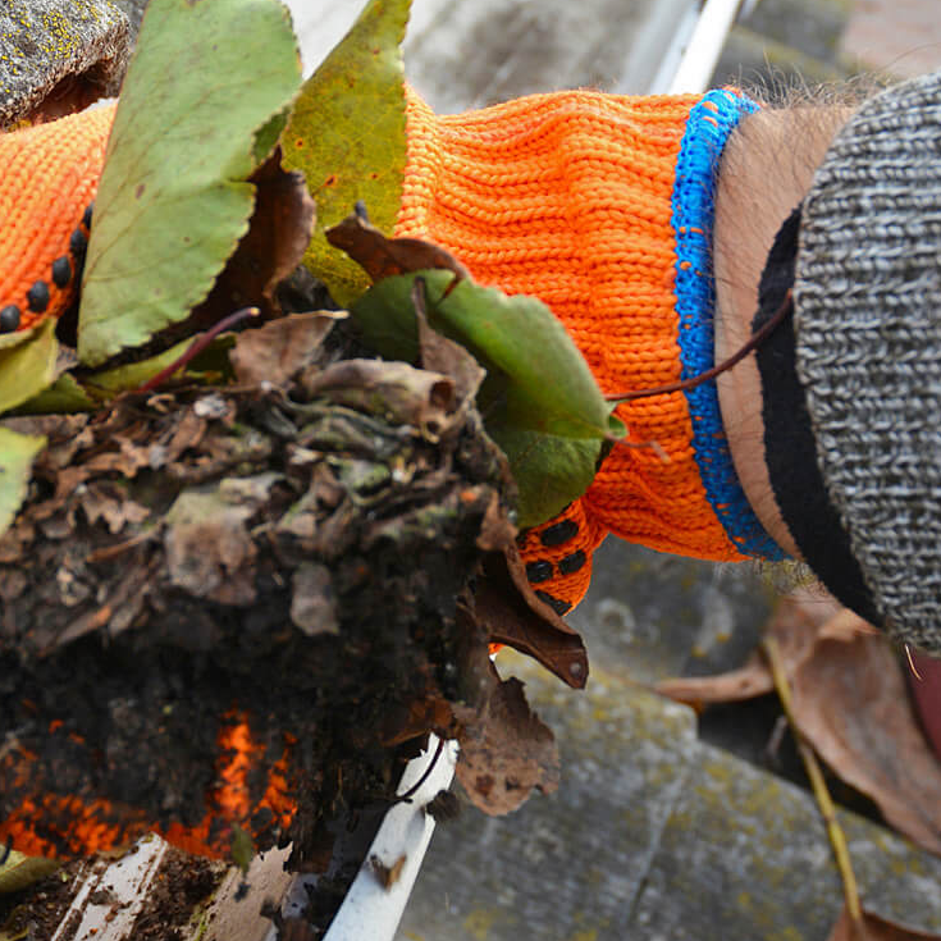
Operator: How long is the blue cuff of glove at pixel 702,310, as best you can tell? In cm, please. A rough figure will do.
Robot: Roughly 9 cm at its longest.
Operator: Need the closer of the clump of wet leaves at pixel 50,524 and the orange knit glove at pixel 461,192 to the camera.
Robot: The closer one is the clump of wet leaves.
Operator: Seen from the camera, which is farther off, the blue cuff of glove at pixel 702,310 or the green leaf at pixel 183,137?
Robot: It would be the blue cuff of glove.
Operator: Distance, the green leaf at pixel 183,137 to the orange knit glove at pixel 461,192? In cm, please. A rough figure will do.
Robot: Close to 9 cm.
